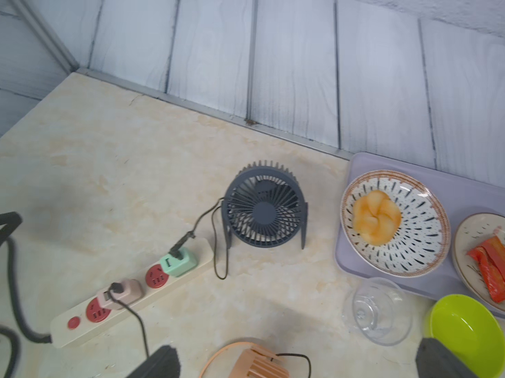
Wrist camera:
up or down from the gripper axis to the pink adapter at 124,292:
Down
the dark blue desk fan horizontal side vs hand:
Left
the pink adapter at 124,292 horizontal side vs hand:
Left
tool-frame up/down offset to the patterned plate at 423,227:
Down: 12.5 cm
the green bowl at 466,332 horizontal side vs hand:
Right
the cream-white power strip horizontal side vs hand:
Left
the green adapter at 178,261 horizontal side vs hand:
Left
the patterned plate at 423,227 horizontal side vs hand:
Right
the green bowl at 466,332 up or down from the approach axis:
Down
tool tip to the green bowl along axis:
20.1 cm
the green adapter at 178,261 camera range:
34.3 cm
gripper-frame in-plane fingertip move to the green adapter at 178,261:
Left: 16.4 cm / down: 12.0 cm
